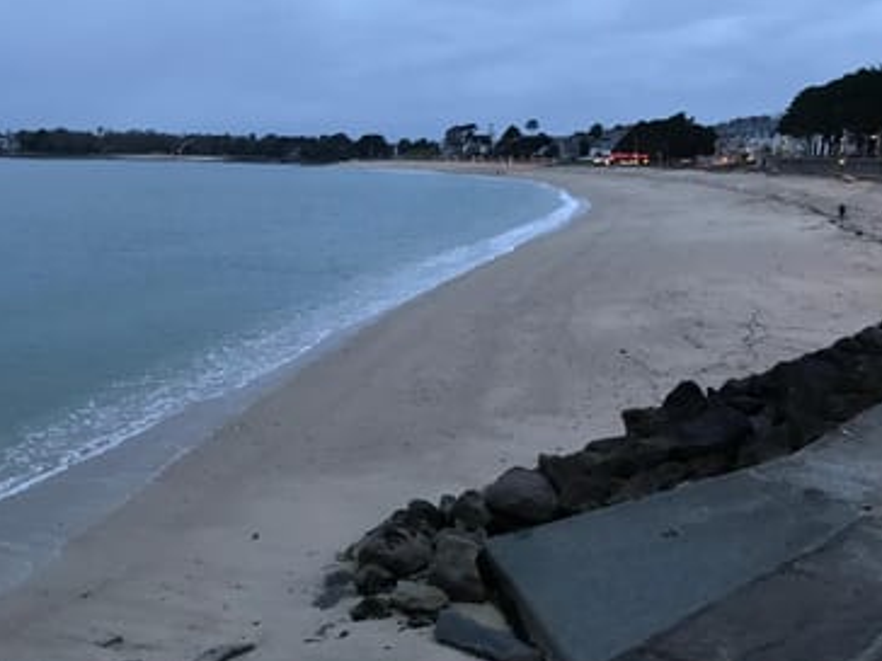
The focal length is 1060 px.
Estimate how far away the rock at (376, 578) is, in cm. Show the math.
Edge pixels: (355, 580), (397, 580)
Real size ≈ 20.3 cm
Apparent size = 397 − 355 = 42 px
Depth = focal length × real size ÷ apparent size = 1060 × 20.3 ÷ 42 = 512.3 cm
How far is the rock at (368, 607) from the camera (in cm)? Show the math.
Edge pixels: (349, 611), (392, 607)
Real size ≈ 19.5 cm
Apparent size = √((392 − 349)² + (611 − 607)²) = 43 px
Depth = focal length × real size ÷ apparent size = 1060 × 19.5 ÷ 43 = 480.7 cm
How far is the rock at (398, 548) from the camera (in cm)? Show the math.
Edge pixels: (355, 547), (431, 555)
Real size ≈ 38.5 cm
Apparent size = √((431 − 355)² + (555 − 547)²) = 76 px
Depth = focal length × real size ÷ apparent size = 1060 × 38.5 ÷ 76 = 537.0 cm
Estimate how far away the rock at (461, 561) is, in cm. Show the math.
Edge pixels: (457, 530), (457, 601)
Real size ≈ 32.2 cm
Apparent size = 601 − 530 = 71 px
Depth = focal length × real size ÷ apparent size = 1060 × 32.2 ÷ 71 = 480.7 cm
